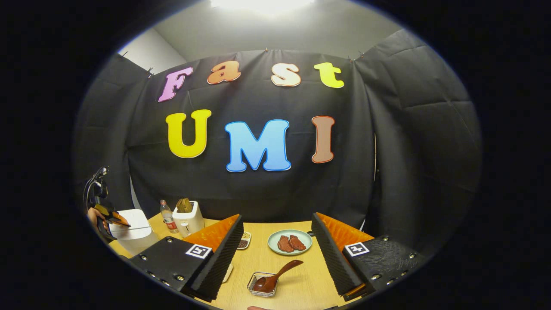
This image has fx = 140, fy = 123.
Measured from the camera, the white holder at (187, 218) is 45.9 centimetres away.
The camera is separated from the plate at (289, 242) by 47.8 centimetres.
The distance between the lens and the surface at (273, 181) is 73.2 centimetres.
Of the surface at (290, 110) and the surface at (265, 244), the shallower in depth is the surface at (265, 244).
